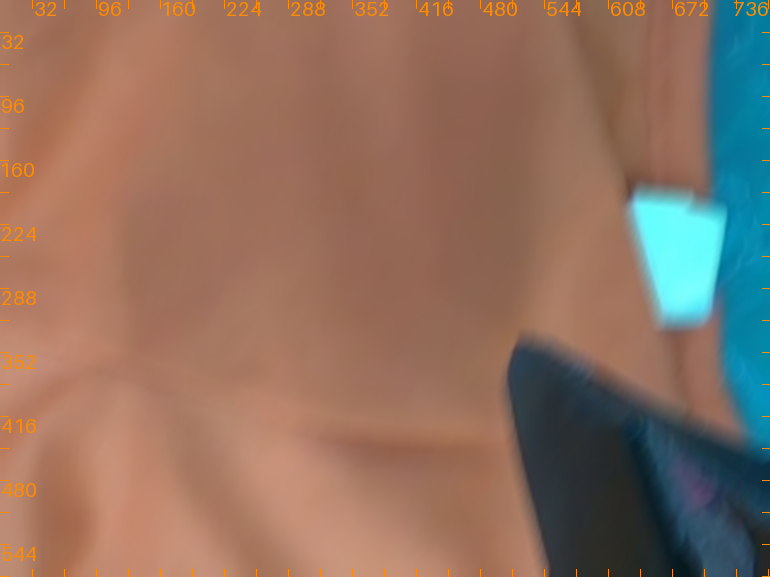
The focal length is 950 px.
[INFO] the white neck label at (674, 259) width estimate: 1.6 cm
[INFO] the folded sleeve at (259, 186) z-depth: 20.9 cm
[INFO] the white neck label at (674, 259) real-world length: 2.8 cm
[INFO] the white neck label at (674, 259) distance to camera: 20.1 cm
